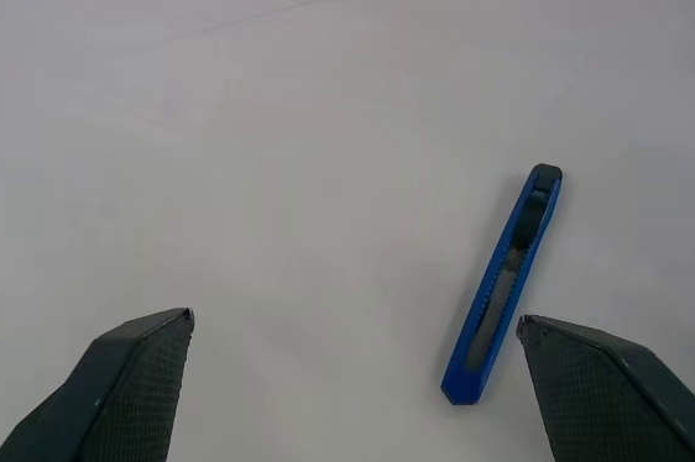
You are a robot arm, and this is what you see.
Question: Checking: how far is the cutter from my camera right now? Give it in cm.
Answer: 20.1 centimetres.

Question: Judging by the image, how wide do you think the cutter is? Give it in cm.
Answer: 1.6 centimetres.

